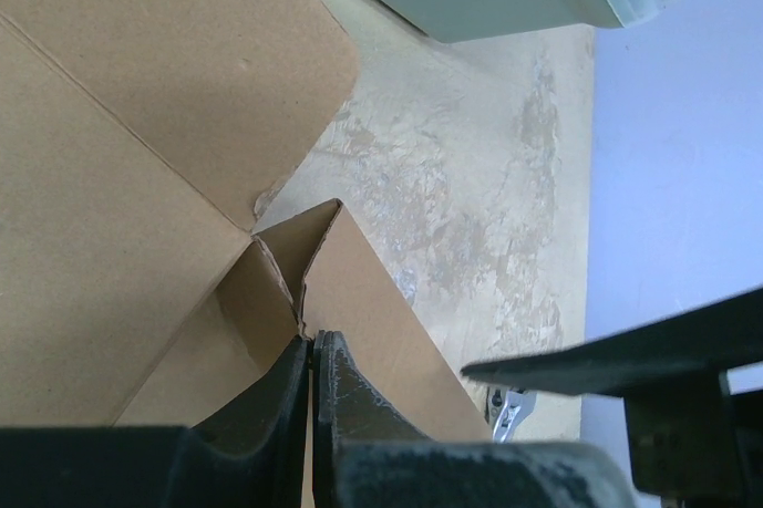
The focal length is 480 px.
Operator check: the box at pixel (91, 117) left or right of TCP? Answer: left
